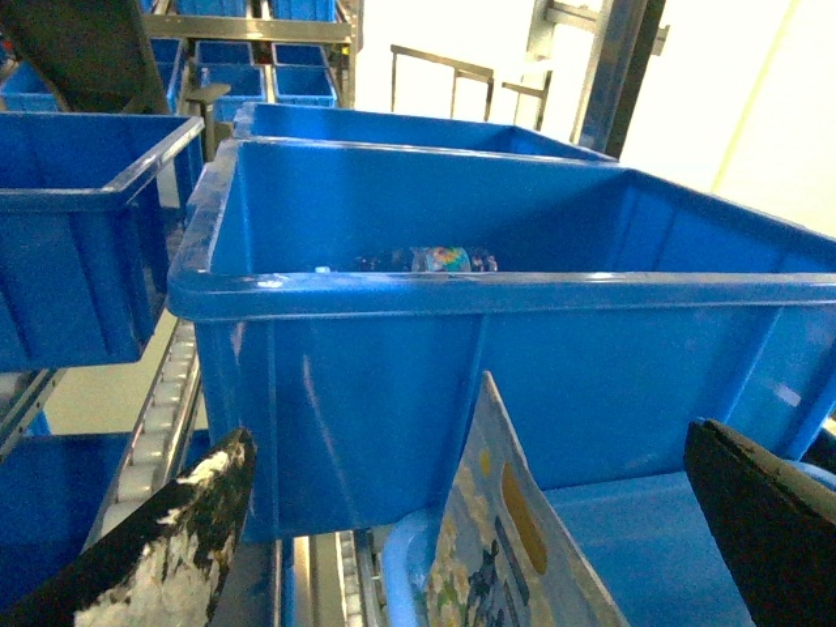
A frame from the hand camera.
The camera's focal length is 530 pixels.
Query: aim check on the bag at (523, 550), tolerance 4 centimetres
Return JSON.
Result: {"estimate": false}
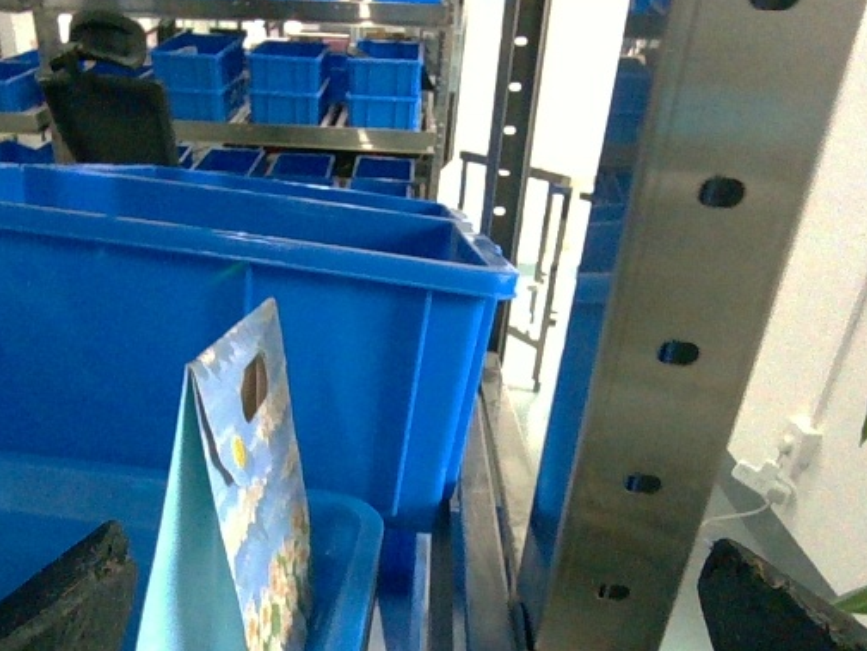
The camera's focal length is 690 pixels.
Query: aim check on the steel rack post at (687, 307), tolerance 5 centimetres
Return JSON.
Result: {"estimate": false}
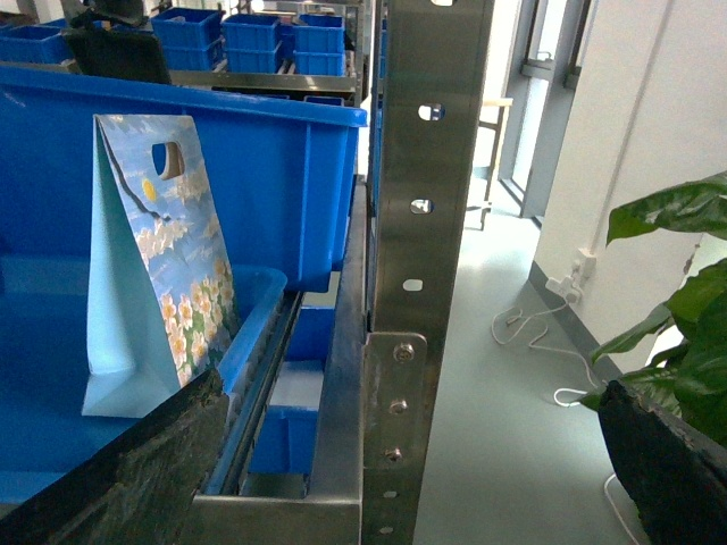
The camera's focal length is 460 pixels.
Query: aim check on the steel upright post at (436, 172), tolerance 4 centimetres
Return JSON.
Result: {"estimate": true}
